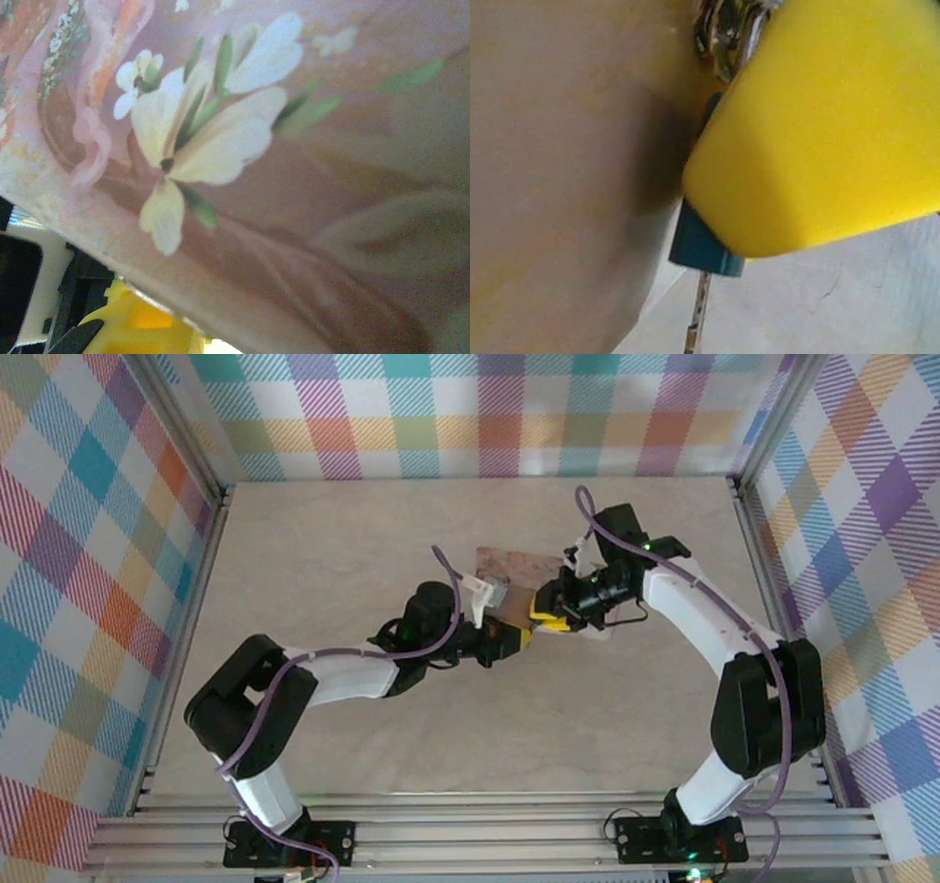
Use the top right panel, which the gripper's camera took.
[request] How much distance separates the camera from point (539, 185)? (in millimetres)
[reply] 56
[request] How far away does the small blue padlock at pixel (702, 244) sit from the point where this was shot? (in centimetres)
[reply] 7.6
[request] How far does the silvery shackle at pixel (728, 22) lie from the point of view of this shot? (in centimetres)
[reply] 7.5
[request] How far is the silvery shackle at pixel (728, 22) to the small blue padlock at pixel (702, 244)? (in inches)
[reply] 1.1
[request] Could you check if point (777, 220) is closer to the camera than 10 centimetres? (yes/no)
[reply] Yes
